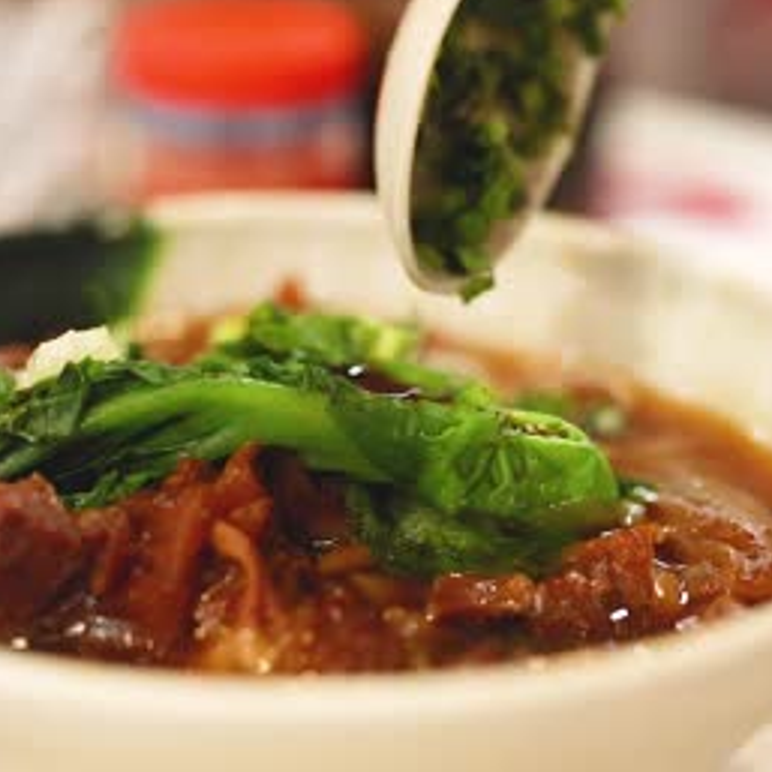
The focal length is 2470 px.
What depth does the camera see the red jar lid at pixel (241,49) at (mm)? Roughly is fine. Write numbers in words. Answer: Seven hundred twelve millimetres
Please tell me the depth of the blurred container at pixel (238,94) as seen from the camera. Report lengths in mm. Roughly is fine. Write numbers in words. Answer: Seven hundred thirteen millimetres
